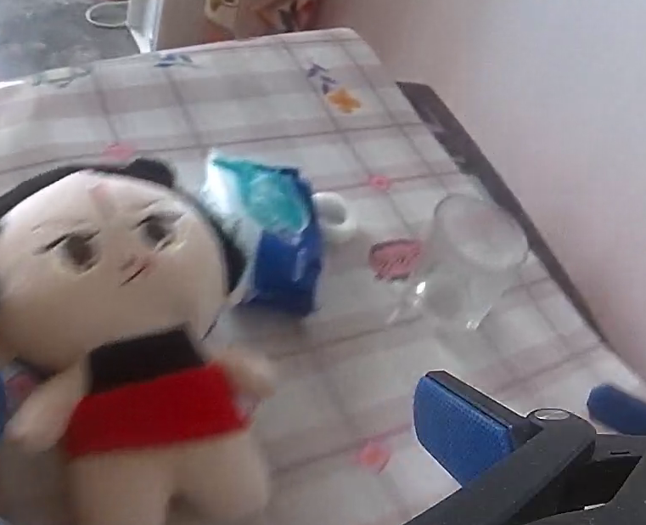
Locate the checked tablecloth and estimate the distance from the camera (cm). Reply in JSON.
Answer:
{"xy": [226, 107], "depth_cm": 57.5}

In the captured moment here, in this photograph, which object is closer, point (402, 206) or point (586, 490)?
point (586, 490)

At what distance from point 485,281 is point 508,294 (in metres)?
0.099

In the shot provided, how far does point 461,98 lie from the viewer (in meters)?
0.851

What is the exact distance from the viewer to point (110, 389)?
281 millimetres

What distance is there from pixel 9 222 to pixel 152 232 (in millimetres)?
75

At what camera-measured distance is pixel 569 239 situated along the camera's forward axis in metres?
0.722

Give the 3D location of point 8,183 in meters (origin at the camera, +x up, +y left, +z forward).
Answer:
(0.059, 0.239, 0.443)

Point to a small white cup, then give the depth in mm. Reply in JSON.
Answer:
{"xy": [336, 217], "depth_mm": 512}

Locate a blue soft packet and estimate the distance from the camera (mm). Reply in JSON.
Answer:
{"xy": [277, 234], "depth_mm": 421}

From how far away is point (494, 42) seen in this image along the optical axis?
0.774m

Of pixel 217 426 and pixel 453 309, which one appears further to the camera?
pixel 453 309

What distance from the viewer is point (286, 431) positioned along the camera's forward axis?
369 millimetres

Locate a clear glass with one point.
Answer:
[468, 260]

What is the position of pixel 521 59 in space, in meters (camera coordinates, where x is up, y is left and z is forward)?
(0.244, -0.253, 0.738)

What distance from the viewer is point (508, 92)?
2.527ft

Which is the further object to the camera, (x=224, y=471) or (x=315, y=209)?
(x=315, y=209)

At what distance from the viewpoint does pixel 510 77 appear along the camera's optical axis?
764 mm

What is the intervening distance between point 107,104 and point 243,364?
1.066 feet

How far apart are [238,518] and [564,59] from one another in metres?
0.612

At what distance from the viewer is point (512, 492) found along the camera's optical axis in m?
0.074

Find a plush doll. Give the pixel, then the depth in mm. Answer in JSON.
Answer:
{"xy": [124, 336], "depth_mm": 291}
